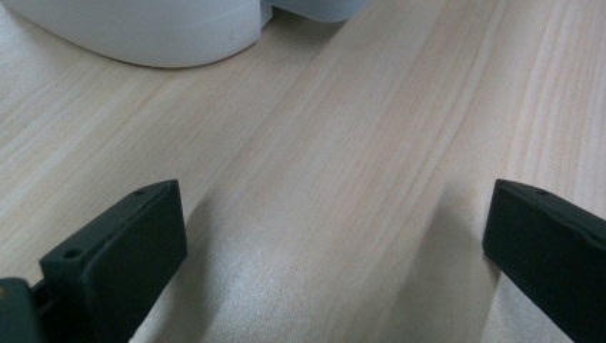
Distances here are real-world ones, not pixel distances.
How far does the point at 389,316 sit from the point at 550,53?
142mm

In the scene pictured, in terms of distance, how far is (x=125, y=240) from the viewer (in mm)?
62

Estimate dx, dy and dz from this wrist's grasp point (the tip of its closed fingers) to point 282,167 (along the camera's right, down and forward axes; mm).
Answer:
(-17, -9, 1)

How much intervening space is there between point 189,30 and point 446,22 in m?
0.121

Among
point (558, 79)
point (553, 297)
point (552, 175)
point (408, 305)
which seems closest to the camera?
point (553, 297)

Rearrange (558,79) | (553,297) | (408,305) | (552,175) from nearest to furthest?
(553,297)
(408,305)
(552,175)
(558,79)

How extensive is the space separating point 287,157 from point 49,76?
112mm

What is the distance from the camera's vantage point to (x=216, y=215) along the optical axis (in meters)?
0.106

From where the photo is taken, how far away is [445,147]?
120 millimetres

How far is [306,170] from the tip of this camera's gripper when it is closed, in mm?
11

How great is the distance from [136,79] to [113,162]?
41mm

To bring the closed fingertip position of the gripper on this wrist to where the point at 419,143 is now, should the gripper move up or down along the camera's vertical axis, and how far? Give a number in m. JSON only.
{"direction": "up", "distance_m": 0.018}

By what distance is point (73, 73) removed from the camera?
0.134 metres

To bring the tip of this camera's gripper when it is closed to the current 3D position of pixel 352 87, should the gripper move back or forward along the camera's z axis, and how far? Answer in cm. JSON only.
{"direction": "forward", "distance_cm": 1.9}

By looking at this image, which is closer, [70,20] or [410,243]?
[410,243]

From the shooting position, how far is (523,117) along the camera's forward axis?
12.7cm

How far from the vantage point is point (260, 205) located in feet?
0.354

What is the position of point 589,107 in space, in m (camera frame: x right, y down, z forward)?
(0.120, -0.027, 0.129)

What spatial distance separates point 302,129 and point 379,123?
31mm

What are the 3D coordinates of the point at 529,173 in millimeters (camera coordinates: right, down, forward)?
(85, 1, 115)

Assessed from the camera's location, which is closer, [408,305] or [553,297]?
[553,297]

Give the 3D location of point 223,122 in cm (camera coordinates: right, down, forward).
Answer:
(-3.2, -2.0, 12.3)

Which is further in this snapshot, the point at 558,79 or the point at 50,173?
the point at 558,79

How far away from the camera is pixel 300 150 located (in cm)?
11.8

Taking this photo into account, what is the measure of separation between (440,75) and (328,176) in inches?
2.84

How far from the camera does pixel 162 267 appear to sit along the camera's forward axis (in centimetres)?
7.6

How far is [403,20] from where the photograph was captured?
15.2 centimetres
